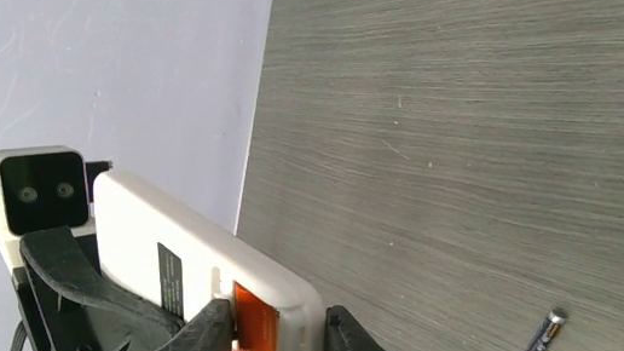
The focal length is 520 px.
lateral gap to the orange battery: left: 0.6 cm
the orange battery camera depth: 13.9 cm
